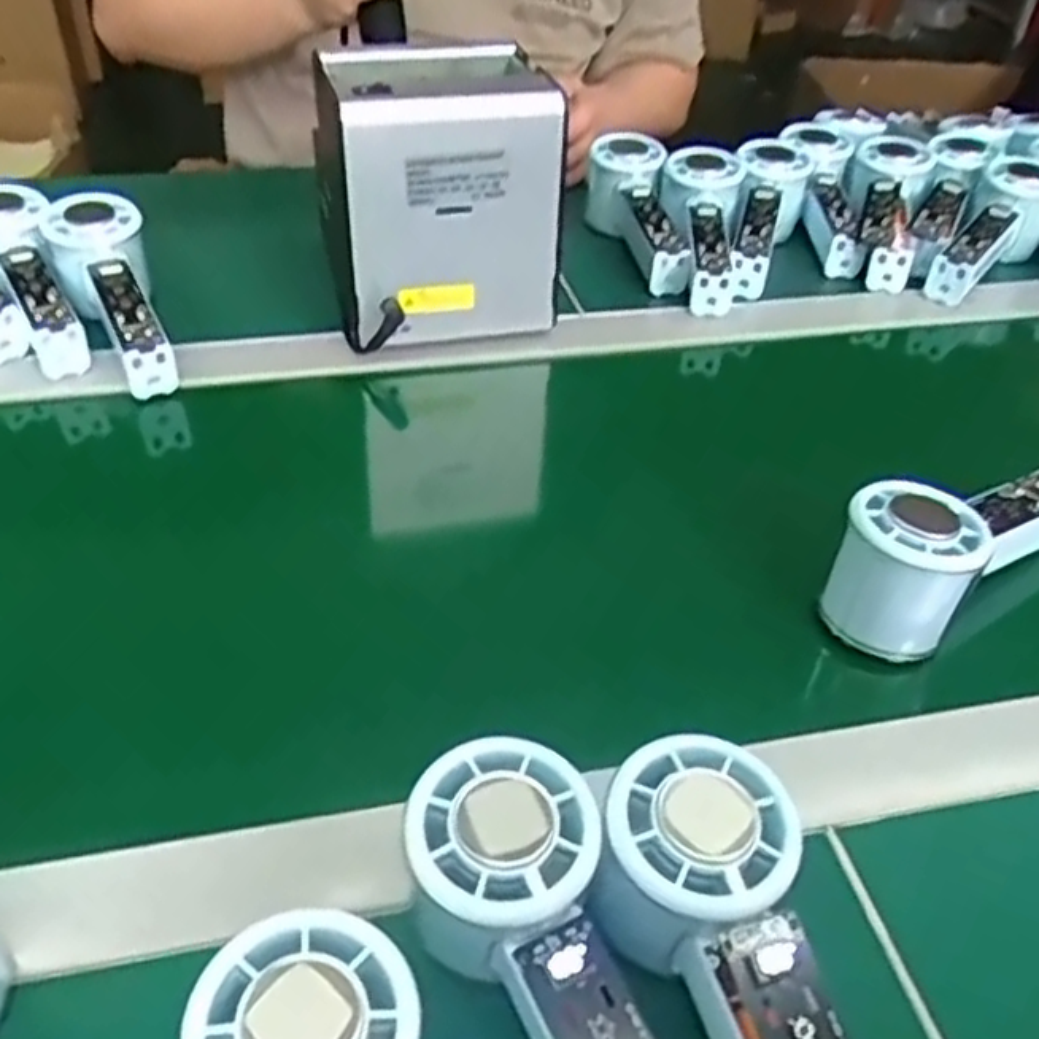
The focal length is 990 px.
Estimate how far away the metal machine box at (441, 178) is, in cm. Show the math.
Edges: (440, 47), (440, 343)
Physical span ≈ 17.9 cm
Apparent span = 343 − 47 = 296 px
Depth = focal length × physical span ÷ apparent span = 990 × 17.9 ÷ 296 = 59.9 cm
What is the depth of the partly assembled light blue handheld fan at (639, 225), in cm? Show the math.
Edges: (616, 132), (658, 298)
Physical span ≈ 12.2 cm
Apparent span = √((658 − 616)² + (298 − 132)²) = 171 px
Depth = focal length × physical span ÷ apparent span = 990 × 12.2 ÷ 171 = 70.6 cm
